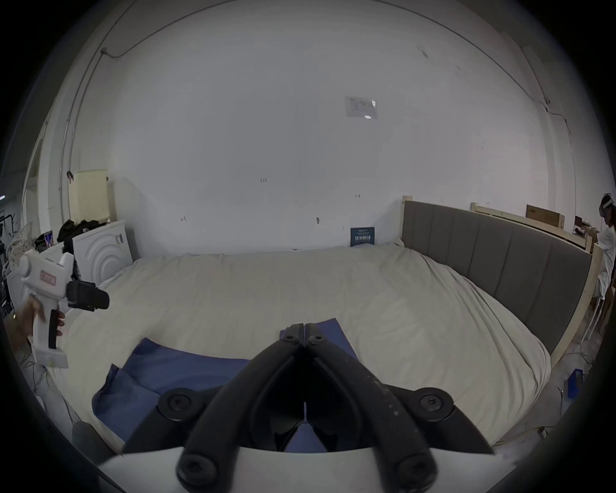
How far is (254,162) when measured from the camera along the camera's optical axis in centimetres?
105.2

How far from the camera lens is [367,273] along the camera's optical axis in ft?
2.501

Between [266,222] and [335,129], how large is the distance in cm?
76.5

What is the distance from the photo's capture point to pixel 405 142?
3.425 ft

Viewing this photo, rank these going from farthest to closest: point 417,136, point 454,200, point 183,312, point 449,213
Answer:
point 454,200, point 417,136, point 449,213, point 183,312

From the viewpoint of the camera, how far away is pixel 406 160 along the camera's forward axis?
3.561 feet

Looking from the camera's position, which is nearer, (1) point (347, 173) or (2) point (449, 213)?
(2) point (449, 213)

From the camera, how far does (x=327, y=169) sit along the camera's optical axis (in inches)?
43.02

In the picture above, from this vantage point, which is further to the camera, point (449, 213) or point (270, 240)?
point (270, 240)

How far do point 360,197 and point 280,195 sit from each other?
0.523 m

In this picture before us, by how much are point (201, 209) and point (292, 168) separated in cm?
69.0

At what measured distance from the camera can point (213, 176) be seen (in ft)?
3.470

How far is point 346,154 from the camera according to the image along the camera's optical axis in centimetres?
106.8

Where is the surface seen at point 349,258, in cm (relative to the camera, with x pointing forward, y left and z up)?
(96.3, -22.0, -5.9)

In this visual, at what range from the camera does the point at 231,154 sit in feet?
3.365

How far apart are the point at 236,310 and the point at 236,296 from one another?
9.1 cm

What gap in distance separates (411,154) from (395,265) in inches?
34.17

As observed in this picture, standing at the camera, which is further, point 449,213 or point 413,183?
point 413,183

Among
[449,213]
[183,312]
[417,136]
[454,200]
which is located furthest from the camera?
[454,200]

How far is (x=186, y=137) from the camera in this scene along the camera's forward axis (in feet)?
3.123

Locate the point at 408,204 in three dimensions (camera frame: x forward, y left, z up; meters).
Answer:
(1.039, -0.645, 0.274)

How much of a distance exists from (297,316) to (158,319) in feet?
1.610

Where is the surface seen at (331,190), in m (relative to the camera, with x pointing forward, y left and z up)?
(1.133, -0.148, 0.365)
